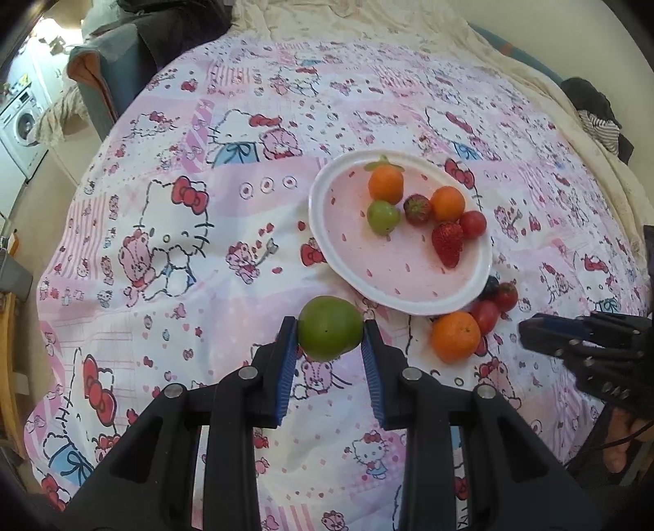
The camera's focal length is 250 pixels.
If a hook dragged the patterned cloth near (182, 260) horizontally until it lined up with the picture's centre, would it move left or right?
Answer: right
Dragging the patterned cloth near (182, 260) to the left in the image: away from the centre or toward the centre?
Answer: away from the centre
